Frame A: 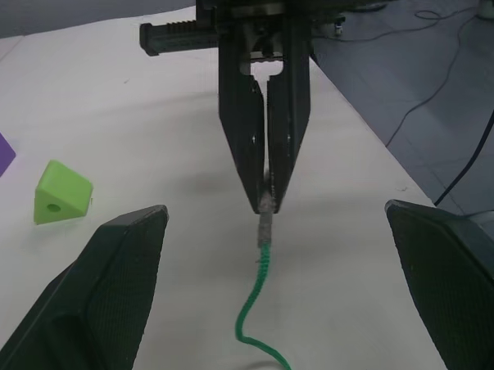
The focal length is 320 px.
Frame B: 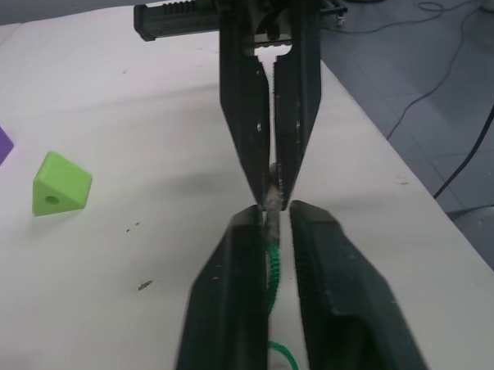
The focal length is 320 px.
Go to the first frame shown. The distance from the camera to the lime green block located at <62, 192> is 197 millimeters.
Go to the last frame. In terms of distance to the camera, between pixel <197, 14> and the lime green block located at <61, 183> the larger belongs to the lime green block located at <61, 183>.
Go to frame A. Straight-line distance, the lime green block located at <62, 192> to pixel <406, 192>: 209 millimeters.
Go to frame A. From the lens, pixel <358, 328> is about 135 millimeters away.
